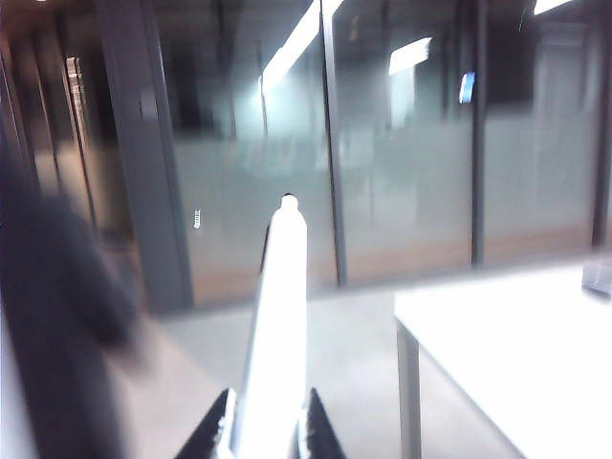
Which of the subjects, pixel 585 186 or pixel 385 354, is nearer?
pixel 385 354

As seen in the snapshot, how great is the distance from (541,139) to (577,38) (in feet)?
2.545

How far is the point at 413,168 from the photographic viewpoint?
3.206 meters

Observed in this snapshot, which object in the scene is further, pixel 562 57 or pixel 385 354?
pixel 562 57

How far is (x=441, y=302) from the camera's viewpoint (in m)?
1.036

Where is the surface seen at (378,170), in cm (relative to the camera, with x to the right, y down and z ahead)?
(48.2, -41.5, 313.8)

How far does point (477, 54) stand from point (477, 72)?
0.117 meters

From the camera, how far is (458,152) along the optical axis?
3260 millimetres

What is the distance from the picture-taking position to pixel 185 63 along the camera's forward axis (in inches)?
105.72

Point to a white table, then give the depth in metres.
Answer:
[515, 355], 0.776 metres

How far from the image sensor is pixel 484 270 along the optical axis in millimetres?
3441

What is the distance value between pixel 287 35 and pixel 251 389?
300.0 cm

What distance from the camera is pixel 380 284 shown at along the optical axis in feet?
10.866

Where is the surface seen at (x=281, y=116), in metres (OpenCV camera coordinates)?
(-0.198, -0.743, 2.887)

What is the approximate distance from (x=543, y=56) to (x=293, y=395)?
12.514 ft

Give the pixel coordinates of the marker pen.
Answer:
(277,326)

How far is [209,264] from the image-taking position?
9.602 ft

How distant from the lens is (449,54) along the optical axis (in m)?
3.096
